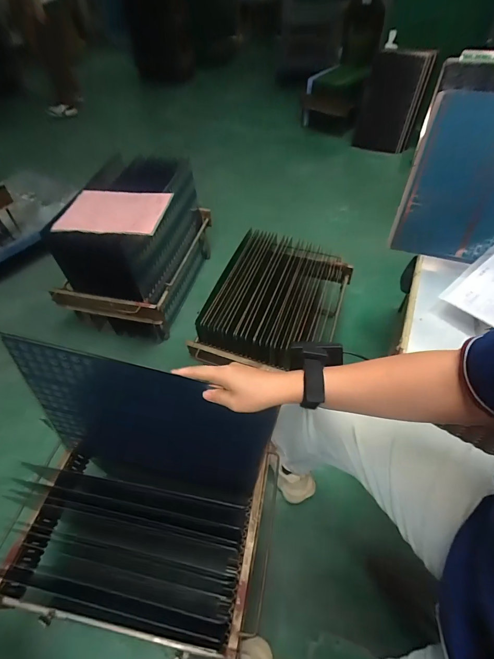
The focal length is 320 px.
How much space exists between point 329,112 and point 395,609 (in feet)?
9.076

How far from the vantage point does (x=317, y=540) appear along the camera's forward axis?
80.9 cm

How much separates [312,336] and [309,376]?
2.787ft

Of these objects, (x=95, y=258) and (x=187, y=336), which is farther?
(x=187, y=336)

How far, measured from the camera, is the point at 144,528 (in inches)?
24.06

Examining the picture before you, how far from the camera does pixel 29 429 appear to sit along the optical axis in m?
0.967

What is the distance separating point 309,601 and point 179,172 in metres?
1.343

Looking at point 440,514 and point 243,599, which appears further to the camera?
point 243,599

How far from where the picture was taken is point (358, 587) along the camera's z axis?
73.8 centimetres

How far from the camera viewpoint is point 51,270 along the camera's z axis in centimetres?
125.1

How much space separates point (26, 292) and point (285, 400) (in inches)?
48.61

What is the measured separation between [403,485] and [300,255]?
832mm

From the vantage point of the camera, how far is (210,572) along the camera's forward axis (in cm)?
59.2

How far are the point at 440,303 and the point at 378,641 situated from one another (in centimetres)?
70.4

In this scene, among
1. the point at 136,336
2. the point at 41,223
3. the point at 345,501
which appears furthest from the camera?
the point at 41,223

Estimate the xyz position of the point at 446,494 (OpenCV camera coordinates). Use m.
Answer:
(0.279, 0.231, 0.453)

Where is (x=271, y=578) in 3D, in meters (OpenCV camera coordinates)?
(0.057, 0.585, 0.759)

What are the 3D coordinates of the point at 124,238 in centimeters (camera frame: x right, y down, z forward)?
(-33.7, -24.9, 88.8)

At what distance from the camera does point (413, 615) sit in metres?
0.686

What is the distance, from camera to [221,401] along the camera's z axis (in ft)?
1.401

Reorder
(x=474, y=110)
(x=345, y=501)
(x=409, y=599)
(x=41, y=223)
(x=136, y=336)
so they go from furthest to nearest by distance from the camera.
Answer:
(x=41, y=223), (x=136, y=336), (x=345, y=501), (x=409, y=599), (x=474, y=110)

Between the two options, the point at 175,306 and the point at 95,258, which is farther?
the point at 175,306

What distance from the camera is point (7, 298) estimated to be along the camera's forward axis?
1213 millimetres
